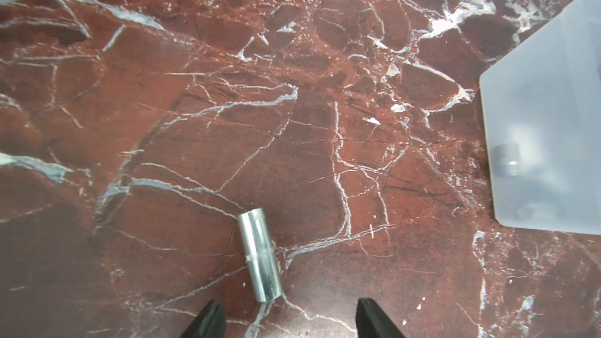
Question: If an object at the centre and the translucent pale-grey plastic storage box at pixel [550, 89] were listed from right to left, would the translucent pale-grey plastic storage box at pixel [550, 89] be listed before or after the centre object?
Answer: before

Question: If the camera had to face away from the translucent pale-grey plastic storage box at pixel [550, 89], which way would it rotate, right or left?
Answer: left

